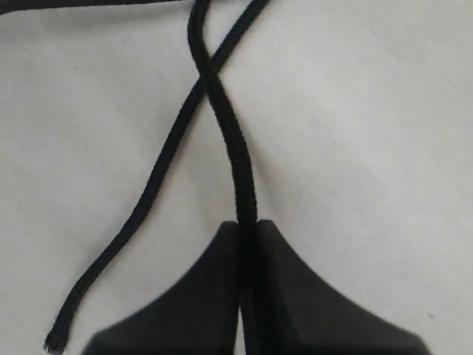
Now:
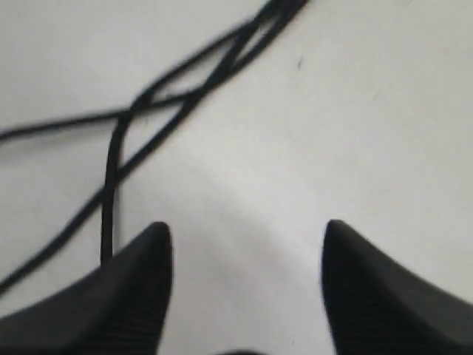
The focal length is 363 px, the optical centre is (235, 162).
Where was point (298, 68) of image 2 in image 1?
out of view
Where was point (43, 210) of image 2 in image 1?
[31, 74]
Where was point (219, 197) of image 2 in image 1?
[265, 105]
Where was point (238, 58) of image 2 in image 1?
out of view
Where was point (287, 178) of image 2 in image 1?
[367, 97]
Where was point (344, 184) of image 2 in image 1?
[447, 122]
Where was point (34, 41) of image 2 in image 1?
out of view
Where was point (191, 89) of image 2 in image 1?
out of view
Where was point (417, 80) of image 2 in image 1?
out of view
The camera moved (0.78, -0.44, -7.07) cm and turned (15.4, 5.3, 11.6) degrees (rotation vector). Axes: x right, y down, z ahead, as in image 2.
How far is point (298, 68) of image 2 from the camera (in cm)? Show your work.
Match in image 1: out of view, so can't triangulate
Depth ≈ 26.9 cm
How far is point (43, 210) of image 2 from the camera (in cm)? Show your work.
Match in image 1: (31, 74)
Lens distortion: small
Corrected for the turn = (31, 74) rotated by (-15.4, -5.3, -11.6) degrees = (-17, 218)
Disparity in x = -17 − 43 = -60 px
Pixels from centre = -17 − 235 = -252 px
Depth = (focal length × move right − pixels from centre × move ahead) ÷ disparity = (363 × 0.78 − (-252) × (-7.07)) ÷ (-60) = (283.14 − 1781.64) ÷ (-60) = -1498.5 ÷ (-60) = 25.0 cm
